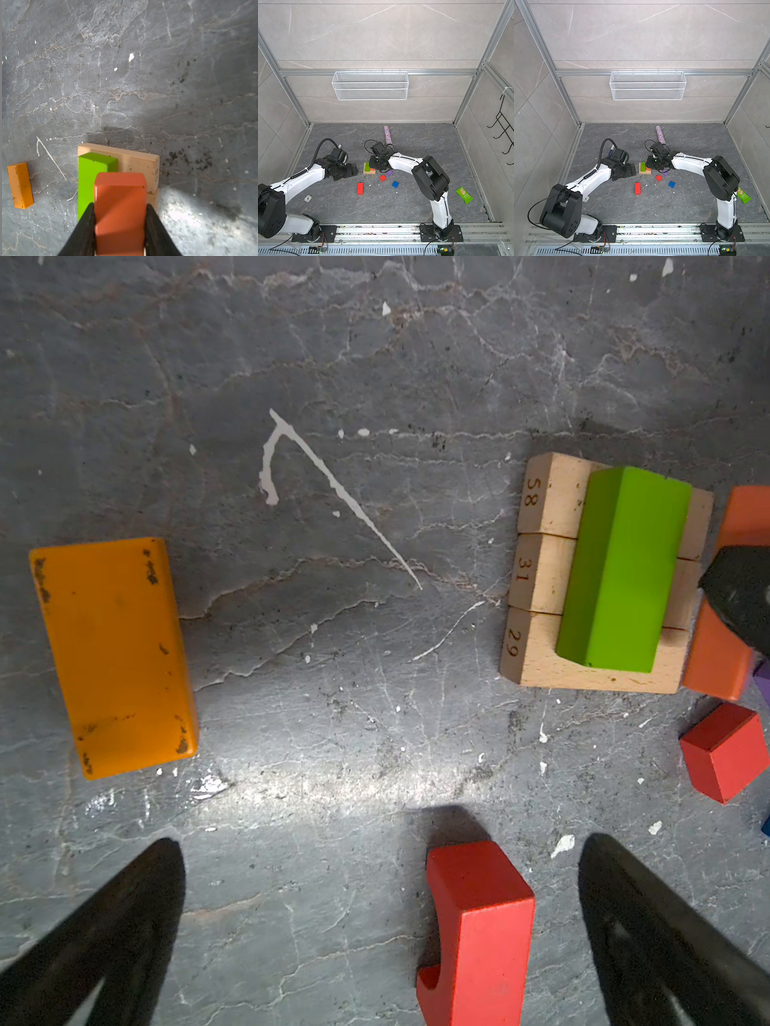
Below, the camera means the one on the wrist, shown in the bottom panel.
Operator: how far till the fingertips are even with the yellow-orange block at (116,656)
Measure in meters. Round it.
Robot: 0.04 m or so.
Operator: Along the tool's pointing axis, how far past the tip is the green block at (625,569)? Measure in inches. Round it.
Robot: 3 in or so.
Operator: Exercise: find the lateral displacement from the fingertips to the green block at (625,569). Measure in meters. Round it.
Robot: 0.08 m right, more or less.
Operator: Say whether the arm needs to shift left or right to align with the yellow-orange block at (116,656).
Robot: Pretty sure it's left.
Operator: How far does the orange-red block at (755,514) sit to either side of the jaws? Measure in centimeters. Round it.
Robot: I'd say 11 cm right.
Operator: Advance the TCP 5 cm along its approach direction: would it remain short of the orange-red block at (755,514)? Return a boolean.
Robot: True
